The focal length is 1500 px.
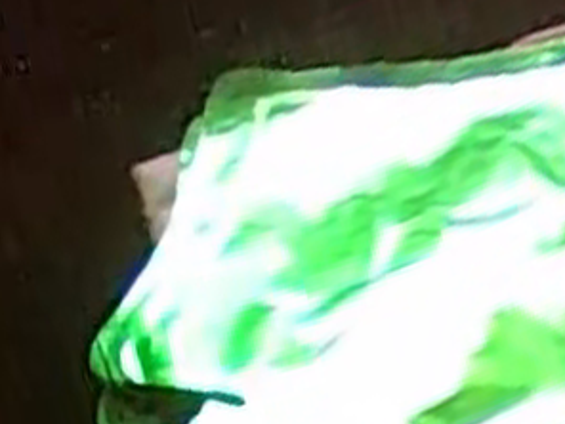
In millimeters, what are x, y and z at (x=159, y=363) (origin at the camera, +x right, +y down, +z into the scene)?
(-38, 47, 472)

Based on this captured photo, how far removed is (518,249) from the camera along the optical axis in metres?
0.503

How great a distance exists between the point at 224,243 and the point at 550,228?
0.383 ft

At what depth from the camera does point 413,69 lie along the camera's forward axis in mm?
609

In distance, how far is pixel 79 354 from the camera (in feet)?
1.612

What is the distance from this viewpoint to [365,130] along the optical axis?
1.984 ft

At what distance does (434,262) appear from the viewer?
0.490 m

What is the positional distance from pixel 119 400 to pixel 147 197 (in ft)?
0.440

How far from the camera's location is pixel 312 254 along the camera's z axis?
0.509 meters

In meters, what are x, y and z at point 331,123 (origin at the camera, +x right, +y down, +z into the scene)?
(0.019, -0.035, 0.595)

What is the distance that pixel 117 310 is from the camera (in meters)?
0.508

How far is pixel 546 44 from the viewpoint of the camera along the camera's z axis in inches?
24.68

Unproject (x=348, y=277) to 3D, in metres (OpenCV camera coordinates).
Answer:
(0.022, 0.022, 0.493)

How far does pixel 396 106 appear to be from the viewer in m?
0.602

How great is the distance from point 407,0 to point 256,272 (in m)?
0.150
